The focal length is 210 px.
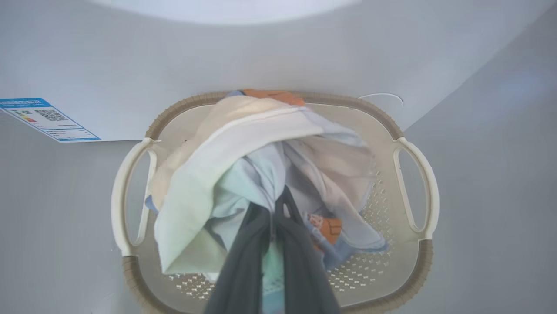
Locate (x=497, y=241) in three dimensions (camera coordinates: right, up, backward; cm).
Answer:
(37.2, -14.9, -33.6)

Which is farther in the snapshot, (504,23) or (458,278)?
(458,278)

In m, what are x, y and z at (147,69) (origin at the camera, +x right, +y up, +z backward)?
(-0.131, 0.084, -0.215)

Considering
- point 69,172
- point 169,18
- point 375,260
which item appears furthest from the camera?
point 69,172

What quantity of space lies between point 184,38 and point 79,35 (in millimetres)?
88

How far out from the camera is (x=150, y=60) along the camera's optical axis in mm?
205

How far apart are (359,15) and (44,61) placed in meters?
0.29

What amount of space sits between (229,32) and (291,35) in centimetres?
5.5

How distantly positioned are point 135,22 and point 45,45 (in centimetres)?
9.1

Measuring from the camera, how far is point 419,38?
19.9 centimetres

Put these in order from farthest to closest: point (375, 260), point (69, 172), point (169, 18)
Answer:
1. point (69, 172)
2. point (375, 260)
3. point (169, 18)

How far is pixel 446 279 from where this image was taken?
313mm

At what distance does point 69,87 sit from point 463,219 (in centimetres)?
59.0

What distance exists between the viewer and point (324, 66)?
228mm

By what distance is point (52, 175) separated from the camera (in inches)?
13.38

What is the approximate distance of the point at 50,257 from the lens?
0.995 ft

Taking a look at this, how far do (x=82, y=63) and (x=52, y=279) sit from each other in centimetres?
32.4

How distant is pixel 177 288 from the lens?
205 millimetres

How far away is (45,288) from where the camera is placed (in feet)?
0.95

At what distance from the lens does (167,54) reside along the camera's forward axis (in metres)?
0.20

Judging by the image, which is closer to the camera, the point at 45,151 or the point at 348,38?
the point at 348,38

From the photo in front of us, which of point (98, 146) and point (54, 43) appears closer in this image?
point (54, 43)

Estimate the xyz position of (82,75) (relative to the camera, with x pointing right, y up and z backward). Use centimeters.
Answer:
(-20.0, 8.0, -21.3)
